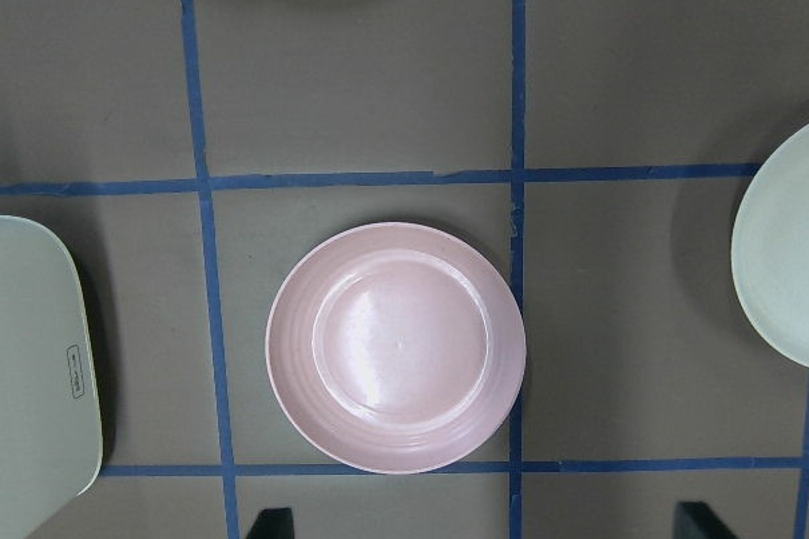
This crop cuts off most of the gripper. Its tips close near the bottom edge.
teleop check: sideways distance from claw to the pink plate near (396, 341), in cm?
About 4.4 centimetres left.
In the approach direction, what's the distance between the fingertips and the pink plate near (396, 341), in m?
The pink plate near (396, 341) is 0.343 metres ahead.
